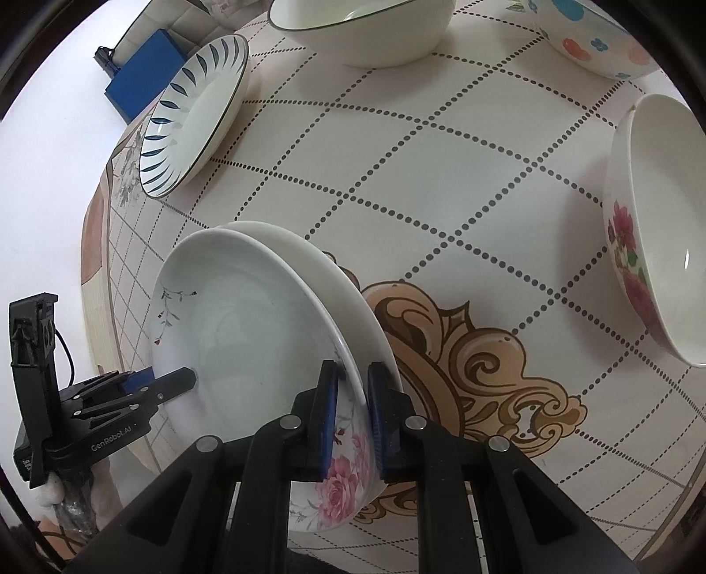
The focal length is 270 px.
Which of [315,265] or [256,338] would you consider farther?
[256,338]

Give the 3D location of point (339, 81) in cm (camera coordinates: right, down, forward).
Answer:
(-0.7, -14.0, 13.3)

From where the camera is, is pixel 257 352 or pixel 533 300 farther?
pixel 257 352

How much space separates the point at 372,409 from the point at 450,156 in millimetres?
120

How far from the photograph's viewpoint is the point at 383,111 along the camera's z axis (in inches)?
4.96

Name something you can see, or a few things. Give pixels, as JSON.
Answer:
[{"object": "blue box", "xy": [141, 84]}]

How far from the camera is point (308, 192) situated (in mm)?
151

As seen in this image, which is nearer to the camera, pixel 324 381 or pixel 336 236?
pixel 324 381

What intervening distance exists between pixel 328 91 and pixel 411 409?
7.16 inches

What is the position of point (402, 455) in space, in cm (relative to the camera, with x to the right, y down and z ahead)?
(1.5, 4.3, 6.6)

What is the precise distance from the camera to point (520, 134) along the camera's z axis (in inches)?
3.86

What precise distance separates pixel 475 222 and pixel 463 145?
0.04m

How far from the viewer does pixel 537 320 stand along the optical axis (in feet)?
0.35

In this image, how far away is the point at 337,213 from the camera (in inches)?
5.70

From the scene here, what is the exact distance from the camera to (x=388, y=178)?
131 mm

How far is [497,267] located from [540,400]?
0.242 ft

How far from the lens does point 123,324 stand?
12.31 inches

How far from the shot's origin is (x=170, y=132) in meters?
0.21
